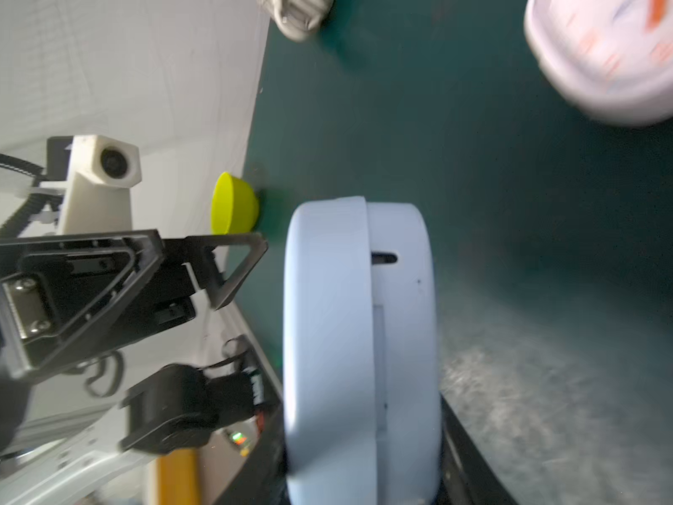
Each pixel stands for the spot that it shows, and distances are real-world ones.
Find the distance between point (164, 468) and point (476, 476). Answer: The distance from point (164, 468) to point (476, 476) is 784 mm.
Tell me the distance from the viewpoint to point (439, 184). Answer: The image puts point (439, 184) at a depth of 215 mm.
Nearer to camera: point (164, 468), or point (297, 319)? Answer: Measured from the camera, the closer of point (164, 468) and point (297, 319) is point (297, 319).
Depth reading at point (275, 160)? Answer: The distance from the camera to point (275, 160) is 449 mm.
